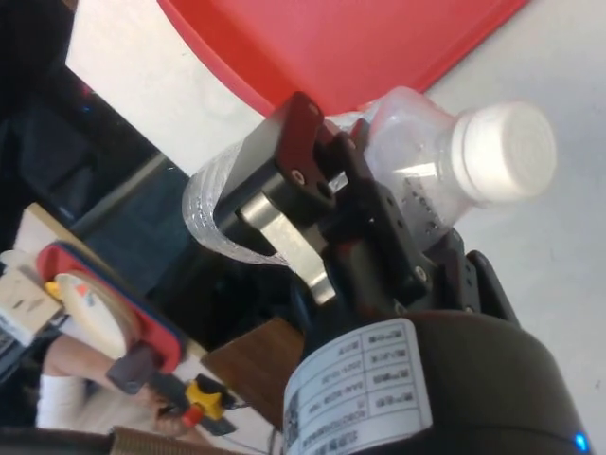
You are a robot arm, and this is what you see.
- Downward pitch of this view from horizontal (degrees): 34°
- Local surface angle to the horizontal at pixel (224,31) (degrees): 65°
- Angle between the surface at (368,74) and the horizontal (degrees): 3°
